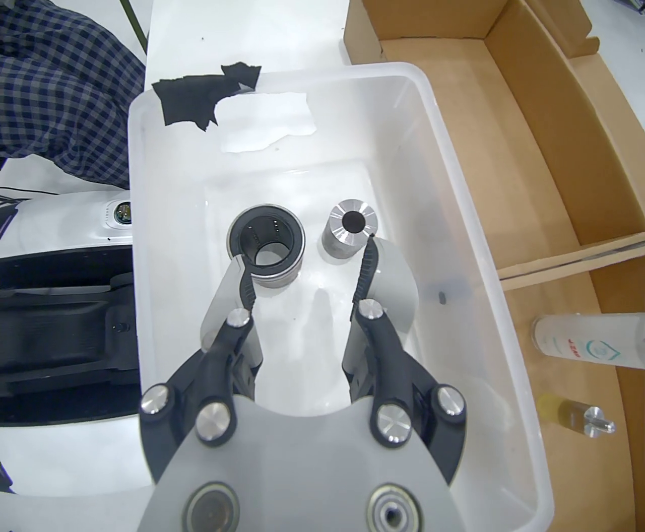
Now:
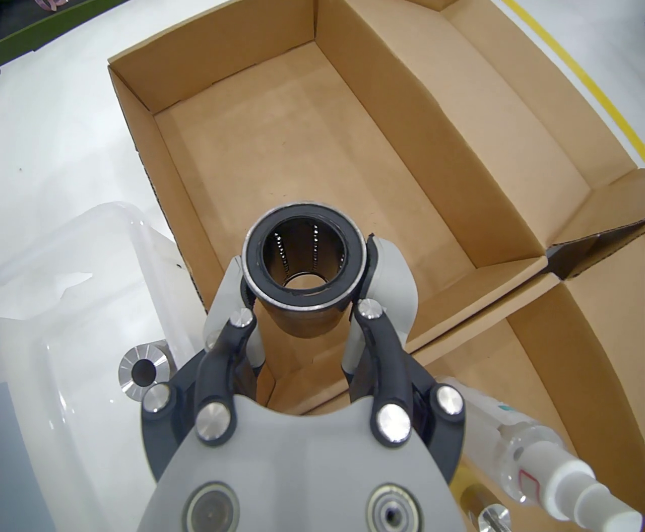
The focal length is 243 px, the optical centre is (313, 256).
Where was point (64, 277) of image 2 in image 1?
[300, 121]
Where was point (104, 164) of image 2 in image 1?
[293, 63]
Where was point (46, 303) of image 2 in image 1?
[254, 143]
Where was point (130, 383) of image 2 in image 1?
[340, 229]
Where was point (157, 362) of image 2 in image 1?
[367, 215]
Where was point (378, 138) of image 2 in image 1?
[524, 127]
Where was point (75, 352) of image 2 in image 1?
[236, 206]
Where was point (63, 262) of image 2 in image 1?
[321, 104]
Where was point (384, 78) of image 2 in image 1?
[550, 82]
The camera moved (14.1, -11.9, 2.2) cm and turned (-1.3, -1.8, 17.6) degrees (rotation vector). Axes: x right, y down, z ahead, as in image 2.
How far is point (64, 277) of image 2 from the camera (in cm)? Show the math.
Match in image 1: (300, 121)
Lens distortion: too large to triangulate
Estimated depth: about 16.4 cm
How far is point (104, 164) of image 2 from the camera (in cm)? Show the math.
Match in image 1: (293, 63)
Lens distortion: too large to triangulate
Estimated depth: about 24.9 cm
